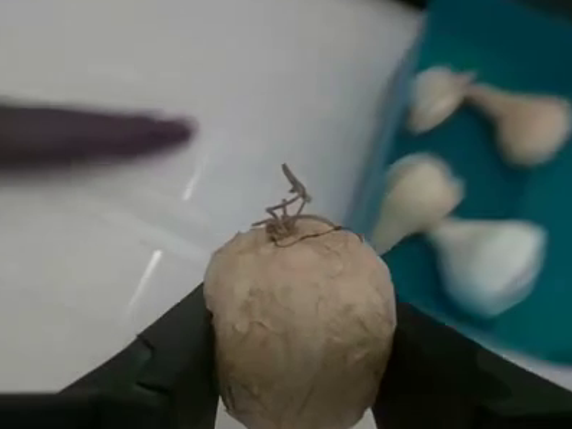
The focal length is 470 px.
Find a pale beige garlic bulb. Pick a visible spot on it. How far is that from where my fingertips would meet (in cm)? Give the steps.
Where the fingertips would meet: at (295, 297), depth ≈ 10.9 cm
Pale beige garlic bulb: at (300, 304), depth ≈ 7.9 cm
Forward = object depth - fingertip depth = 7.9 - 10.9 = -3.0 cm
Right of the fingertips ≈ -0.2 cm
Down from the fingertips ≈ -0.4 cm
Distance = sqrt(forward^2 + right^2 + down^2) = sqrt((-3.0)^2 + (-0.2)^2 + (-0.4)^2) = 3.0 cm
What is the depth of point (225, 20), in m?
0.312
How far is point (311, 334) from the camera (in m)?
0.078
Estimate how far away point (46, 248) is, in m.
0.266
